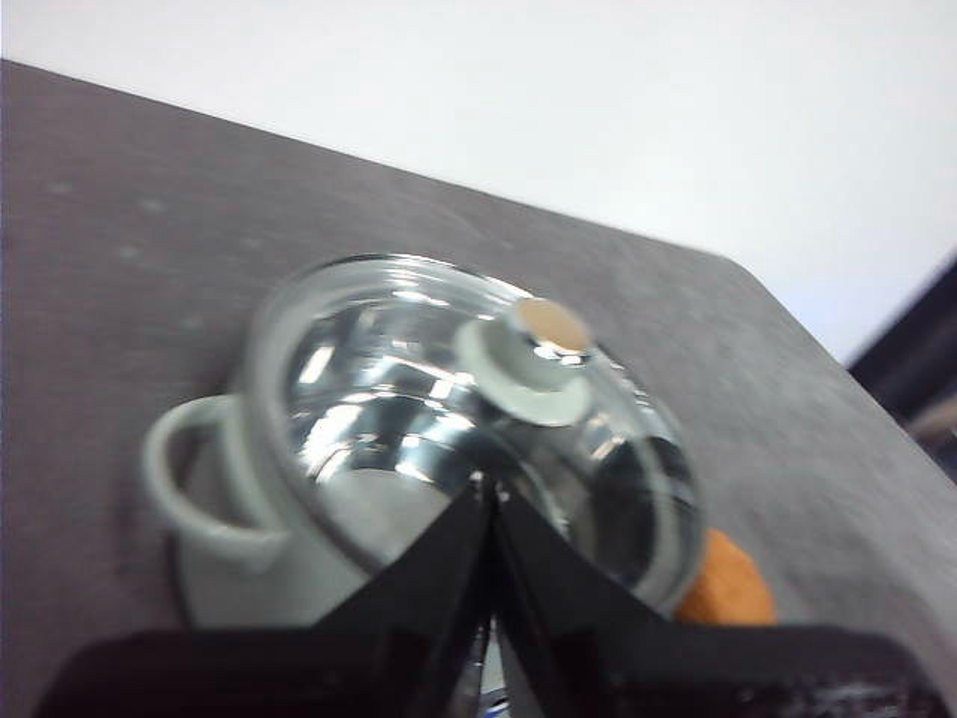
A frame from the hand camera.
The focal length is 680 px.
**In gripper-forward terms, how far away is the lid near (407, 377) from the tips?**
259 millimeters

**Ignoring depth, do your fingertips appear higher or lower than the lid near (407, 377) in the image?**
lower

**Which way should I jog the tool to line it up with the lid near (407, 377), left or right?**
left

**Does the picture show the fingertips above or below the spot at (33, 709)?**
above

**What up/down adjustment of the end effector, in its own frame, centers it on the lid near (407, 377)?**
down 79 millimeters

